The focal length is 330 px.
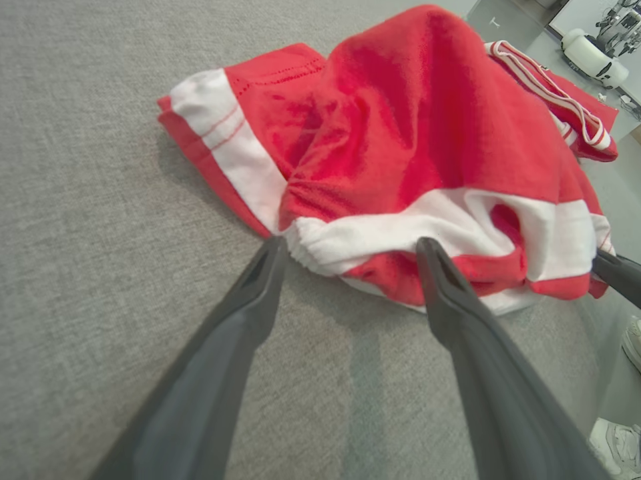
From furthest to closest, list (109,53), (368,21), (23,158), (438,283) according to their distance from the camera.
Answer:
(368,21)
(109,53)
(23,158)
(438,283)

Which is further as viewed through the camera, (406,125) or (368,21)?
(368,21)

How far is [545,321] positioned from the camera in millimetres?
179

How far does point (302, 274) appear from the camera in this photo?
0.405 ft

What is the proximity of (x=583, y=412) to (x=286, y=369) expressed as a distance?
0.174 m

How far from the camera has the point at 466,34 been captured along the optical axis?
4.15 inches

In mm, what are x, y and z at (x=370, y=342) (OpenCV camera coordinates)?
(19, 39, 123)

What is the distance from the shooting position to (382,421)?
0.370 ft

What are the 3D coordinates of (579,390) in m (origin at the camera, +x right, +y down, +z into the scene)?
(0.146, 0.086, 0.171)

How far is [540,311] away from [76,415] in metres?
0.211

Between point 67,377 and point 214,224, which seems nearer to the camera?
point 67,377

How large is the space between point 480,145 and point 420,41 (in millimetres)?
43

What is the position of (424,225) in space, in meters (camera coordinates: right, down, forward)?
(0.034, -0.005, 0.103)

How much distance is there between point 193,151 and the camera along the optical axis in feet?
0.353

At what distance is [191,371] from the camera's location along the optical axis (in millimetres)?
65

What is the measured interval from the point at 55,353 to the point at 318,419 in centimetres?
7.5

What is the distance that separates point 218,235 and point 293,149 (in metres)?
0.051

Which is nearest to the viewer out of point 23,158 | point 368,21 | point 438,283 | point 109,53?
point 438,283

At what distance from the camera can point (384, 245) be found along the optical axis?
9.7 centimetres

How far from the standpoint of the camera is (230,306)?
0.254ft

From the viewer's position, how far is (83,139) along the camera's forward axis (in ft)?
0.380

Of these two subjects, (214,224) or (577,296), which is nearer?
(214,224)
